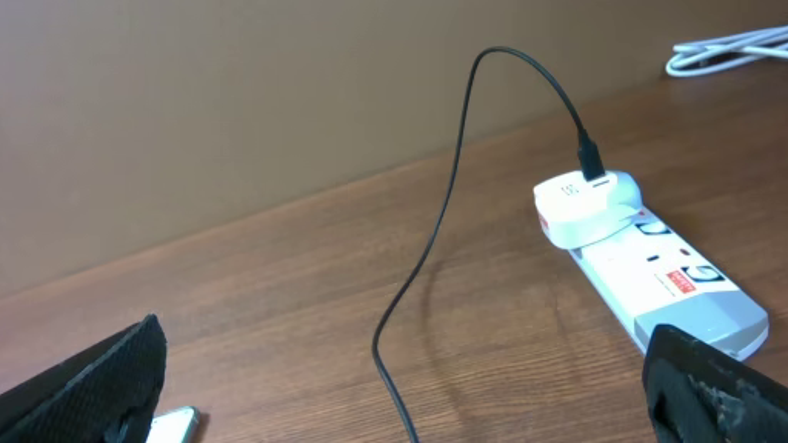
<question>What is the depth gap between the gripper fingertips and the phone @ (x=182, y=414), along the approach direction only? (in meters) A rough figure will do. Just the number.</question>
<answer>0.18</answer>
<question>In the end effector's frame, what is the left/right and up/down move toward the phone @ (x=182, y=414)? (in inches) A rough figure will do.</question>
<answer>6 to the left and 10 down</answer>
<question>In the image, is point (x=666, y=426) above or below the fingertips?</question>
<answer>below</answer>
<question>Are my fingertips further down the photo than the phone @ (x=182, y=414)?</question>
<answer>no</answer>
